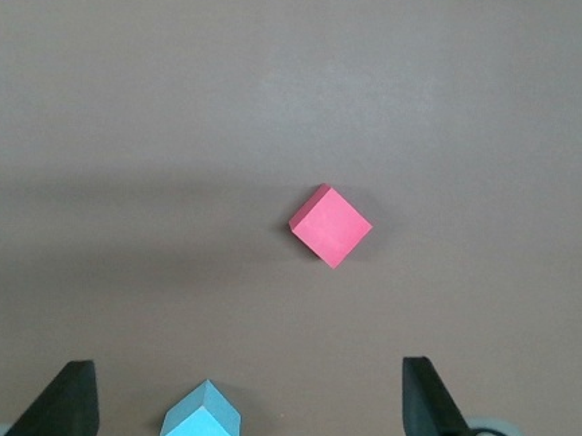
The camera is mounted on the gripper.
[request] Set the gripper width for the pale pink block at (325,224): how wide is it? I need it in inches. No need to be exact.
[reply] 3 in
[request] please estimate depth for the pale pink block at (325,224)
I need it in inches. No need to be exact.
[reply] 21 in
